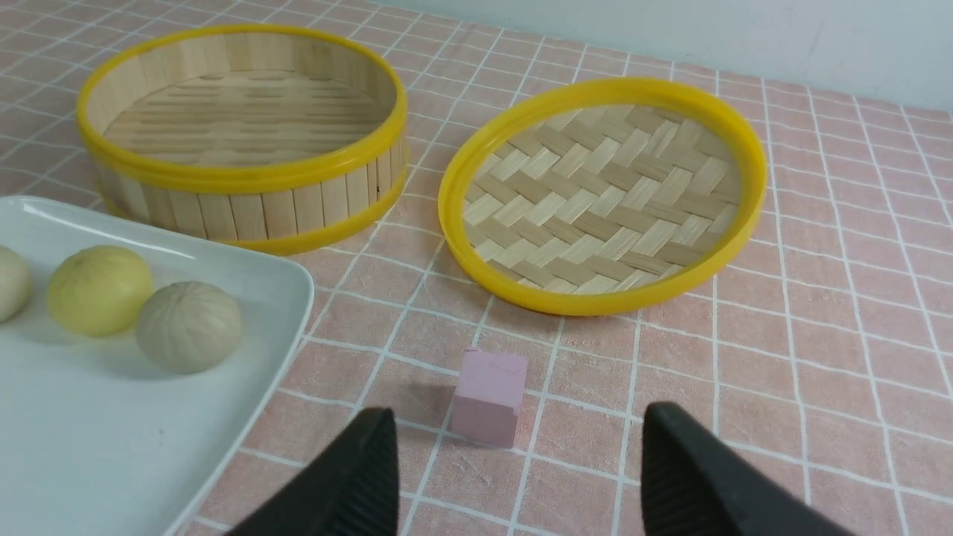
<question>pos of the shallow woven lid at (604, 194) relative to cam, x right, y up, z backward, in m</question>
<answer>0.083, 0.063, -0.494</answer>
